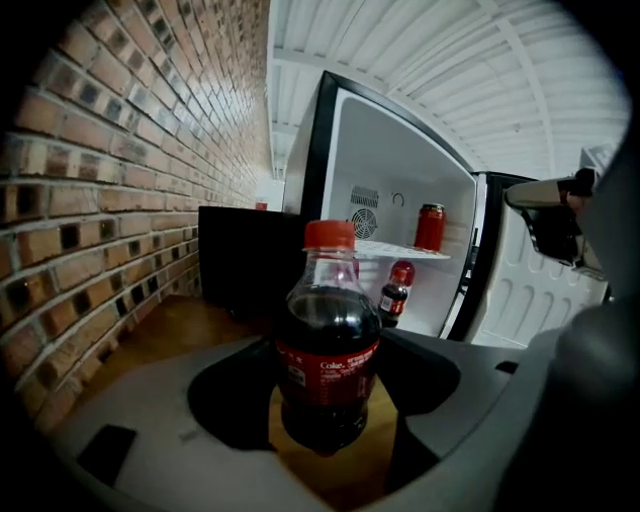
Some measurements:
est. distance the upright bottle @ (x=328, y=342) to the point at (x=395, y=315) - 0.296 metres
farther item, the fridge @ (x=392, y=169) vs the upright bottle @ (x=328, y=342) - the fridge
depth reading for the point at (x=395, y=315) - 0.302 metres
